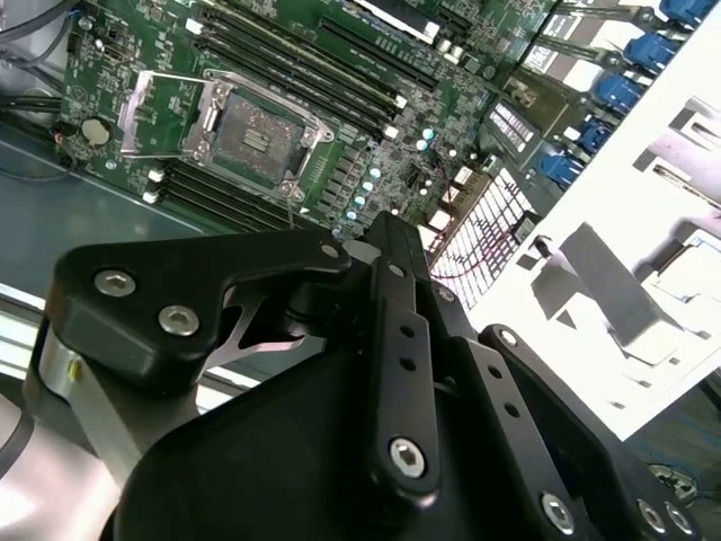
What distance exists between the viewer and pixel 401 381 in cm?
7.9

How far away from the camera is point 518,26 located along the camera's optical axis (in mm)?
296

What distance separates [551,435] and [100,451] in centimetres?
9.1

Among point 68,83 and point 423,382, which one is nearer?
point 423,382

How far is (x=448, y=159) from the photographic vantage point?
34.3cm

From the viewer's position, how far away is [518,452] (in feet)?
0.245

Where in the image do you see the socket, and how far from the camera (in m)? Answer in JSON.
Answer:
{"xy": [254, 130], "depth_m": 0.337}

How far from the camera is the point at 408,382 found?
0.080 metres

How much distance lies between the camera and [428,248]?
0.353 meters

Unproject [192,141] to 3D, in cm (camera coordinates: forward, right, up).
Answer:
(33.7, -12.7, 9.5)

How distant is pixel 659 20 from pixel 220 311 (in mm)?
230

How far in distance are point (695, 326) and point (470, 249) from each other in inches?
12.42

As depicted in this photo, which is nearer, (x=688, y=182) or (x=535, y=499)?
(x=535, y=499)

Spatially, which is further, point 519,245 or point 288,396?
point 519,245

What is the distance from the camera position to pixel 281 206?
0.371 m

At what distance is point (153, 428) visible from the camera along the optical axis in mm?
68

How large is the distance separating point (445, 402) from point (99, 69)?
35.3 cm

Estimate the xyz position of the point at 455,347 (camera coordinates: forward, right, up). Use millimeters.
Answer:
(103, 22, -19)
